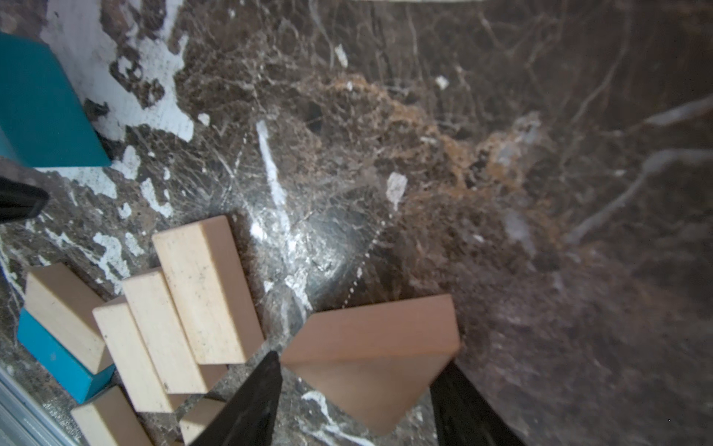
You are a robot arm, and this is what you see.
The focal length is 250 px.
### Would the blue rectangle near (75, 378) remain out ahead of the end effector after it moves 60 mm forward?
no

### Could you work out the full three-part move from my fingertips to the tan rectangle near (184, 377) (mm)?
83 mm left, 29 mm down and 14 mm forward

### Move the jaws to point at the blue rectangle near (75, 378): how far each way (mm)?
168 mm left and 56 mm down

